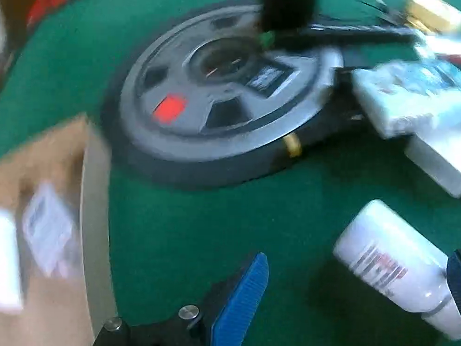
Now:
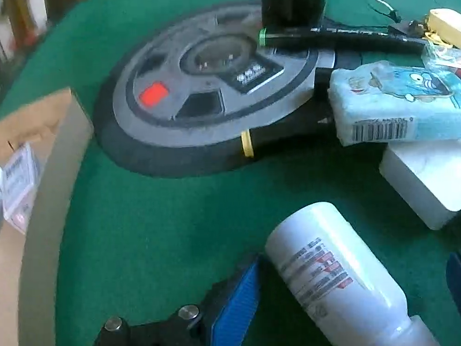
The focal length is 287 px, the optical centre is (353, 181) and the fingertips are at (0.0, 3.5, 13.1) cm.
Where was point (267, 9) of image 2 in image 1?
[268, 12]
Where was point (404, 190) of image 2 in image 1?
[430, 168]
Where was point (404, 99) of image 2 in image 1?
[426, 95]
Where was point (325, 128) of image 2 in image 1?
[358, 124]
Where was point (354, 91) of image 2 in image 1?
[384, 92]
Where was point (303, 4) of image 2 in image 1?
[303, 5]
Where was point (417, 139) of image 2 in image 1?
[439, 127]
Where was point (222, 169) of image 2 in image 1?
[268, 172]
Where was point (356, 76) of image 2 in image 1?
[378, 76]
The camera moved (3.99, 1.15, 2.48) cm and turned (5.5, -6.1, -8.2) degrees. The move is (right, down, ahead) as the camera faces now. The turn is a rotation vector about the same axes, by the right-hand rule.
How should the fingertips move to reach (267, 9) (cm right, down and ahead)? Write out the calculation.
In image 1: (268, 12)
Lens distortion: too large to triangulate
Depth: about 19.8 cm
Right of the camera: about -7.1 cm
Down from the camera: about -14.3 cm
Offset = (right, down, depth) - fingertips = (-7.1, -14.3, 19.8) - (0.0, 3.5, 13.1) = (-7.1, -17.8, 6.7) cm
Would the fingertips close on that exact spot? no
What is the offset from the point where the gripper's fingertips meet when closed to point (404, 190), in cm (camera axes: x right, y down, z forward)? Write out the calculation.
In image 1: (430, 168)
Lens distortion: small
Without the rotation = (430, 168) rotated by (-5.5, 6.1, 8.2) degrees = (463, 209)
Shift in x = 463 - 404 = 59 px
Pixels from centre = 463 - 353 = 110 px
Depth = (focal length * move right - pixels from centre * move ahead) / shift = (287 * 3.99 - 110 * 2.48) / 59 = (1145.13 - 272.8) / 59 = 872.33 / 59 = 14.8 cm
Right of the camera = (x - centre x) * depth / focal length = (404 - 353) * 14.8 / 287 = 2.6 cm
Down from the camera = (y - centre y) * depth / focal length = (190 - 181) * 14.8 / 287 = 0.5 cm
Offset = (right, down, depth) - fingertips = (2.6, 0.5, 14.8) - (0.0, 3.5, 13.1) = (2.6, -3.0, 1.7) cm
Would the fingertips close on that exact spot? no
